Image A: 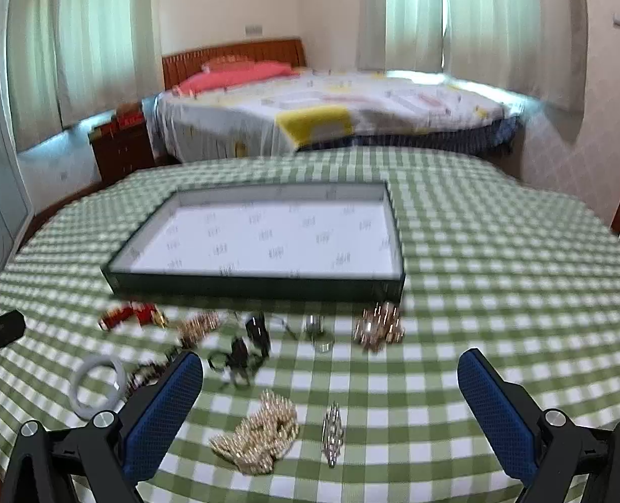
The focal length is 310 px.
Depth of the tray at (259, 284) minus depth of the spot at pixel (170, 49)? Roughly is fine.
Roughly -1.73m
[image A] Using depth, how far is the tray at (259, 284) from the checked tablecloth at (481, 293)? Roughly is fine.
Roughly 0.22m
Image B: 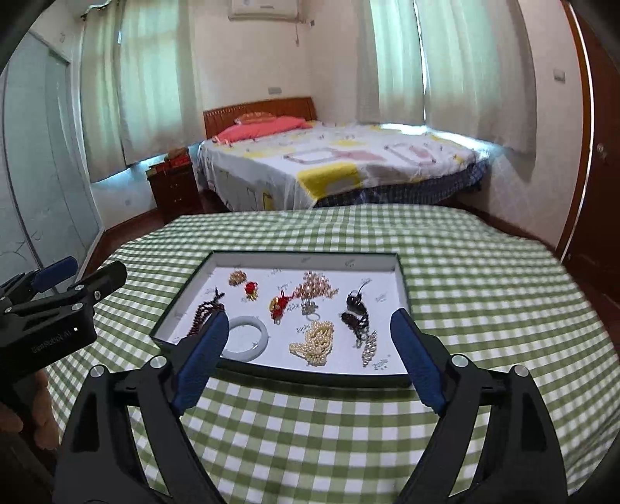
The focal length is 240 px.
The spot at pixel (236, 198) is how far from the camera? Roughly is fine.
Roughly 1.26m
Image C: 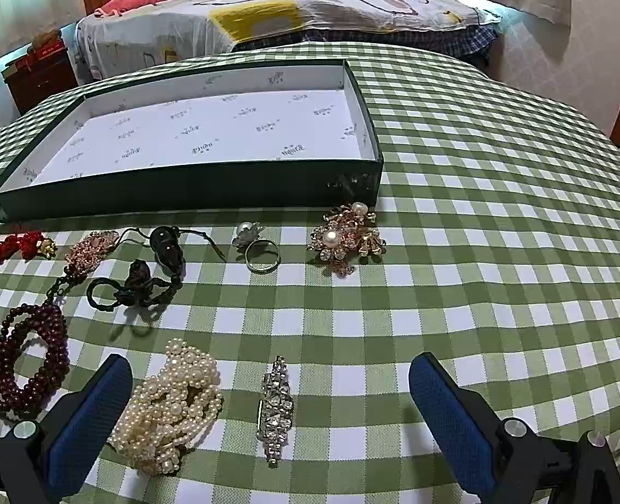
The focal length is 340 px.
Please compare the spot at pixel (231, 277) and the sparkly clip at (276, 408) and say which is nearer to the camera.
The sparkly clip at (276, 408)
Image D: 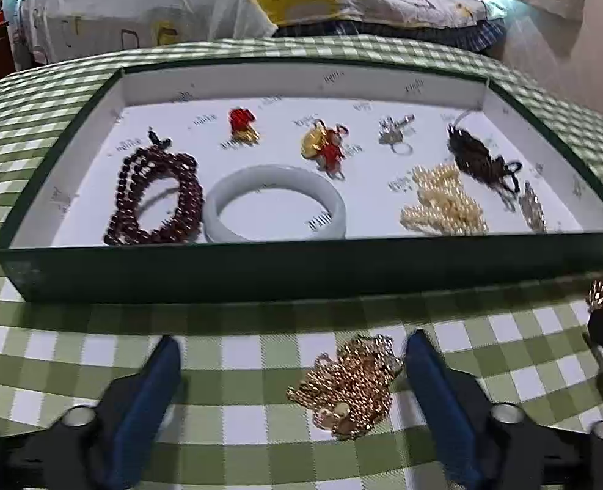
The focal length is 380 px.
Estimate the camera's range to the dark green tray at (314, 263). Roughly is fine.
Roughly 0.13m
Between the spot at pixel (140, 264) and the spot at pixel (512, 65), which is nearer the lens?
The spot at pixel (140, 264)
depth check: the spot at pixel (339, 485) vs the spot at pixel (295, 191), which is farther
The spot at pixel (295, 191)
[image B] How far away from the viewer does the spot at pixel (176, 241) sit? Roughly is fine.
Roughly 0.54m
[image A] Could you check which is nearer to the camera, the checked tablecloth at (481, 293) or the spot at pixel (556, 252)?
The checked tablecloth at (481, 293)
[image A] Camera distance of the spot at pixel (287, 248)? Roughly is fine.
Roughly 0.36m
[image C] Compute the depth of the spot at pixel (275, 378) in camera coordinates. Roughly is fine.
Roughly 0.13m
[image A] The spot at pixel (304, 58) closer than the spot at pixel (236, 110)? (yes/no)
No
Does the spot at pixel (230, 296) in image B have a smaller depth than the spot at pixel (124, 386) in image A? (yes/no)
No
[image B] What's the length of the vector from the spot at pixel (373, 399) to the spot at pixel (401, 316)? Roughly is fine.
Roughly 0.16m
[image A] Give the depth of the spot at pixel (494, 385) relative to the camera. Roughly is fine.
Roughly 0.08m
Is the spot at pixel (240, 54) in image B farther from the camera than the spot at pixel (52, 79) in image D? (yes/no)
Yes
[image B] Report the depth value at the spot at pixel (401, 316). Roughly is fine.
Roughly 0.11m
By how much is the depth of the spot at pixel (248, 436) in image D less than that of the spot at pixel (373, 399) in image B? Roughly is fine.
0.09m
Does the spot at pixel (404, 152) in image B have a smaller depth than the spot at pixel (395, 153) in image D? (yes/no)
No
